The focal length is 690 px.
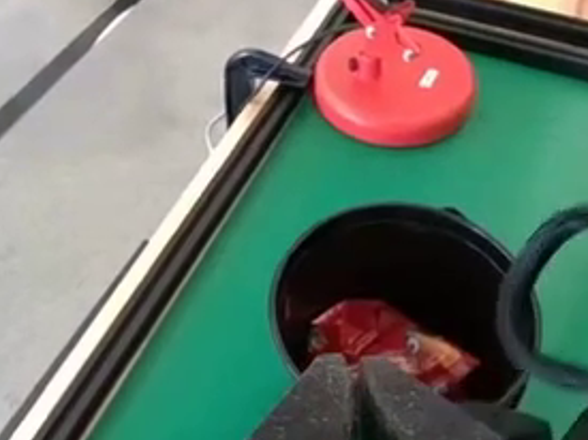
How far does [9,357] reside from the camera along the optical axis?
1.409 metres

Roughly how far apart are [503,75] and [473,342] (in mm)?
334

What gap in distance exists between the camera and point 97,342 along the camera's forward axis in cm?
47.2

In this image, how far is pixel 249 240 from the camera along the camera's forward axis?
54.5 cm

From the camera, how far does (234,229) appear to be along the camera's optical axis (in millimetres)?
553

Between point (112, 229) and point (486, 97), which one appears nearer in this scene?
point (486, 97)

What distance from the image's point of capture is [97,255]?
1.576m

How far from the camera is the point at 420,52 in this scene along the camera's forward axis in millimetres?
650

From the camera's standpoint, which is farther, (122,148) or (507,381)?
(122,148)

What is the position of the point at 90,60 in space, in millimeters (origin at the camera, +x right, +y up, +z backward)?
(-592, 461, -2044)

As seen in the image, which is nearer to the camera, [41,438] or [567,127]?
[41,438]

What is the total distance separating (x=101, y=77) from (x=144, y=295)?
1621 mm

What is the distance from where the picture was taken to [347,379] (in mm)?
94

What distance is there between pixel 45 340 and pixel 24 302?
0.387 ft

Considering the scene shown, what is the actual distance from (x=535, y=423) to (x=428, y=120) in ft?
1.192

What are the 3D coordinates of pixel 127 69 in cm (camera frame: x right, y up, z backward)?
(-47.8, 42.9, -201.1)

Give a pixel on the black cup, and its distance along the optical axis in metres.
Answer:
(308, 270), 0.434 metres

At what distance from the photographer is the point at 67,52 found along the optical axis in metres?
2.068
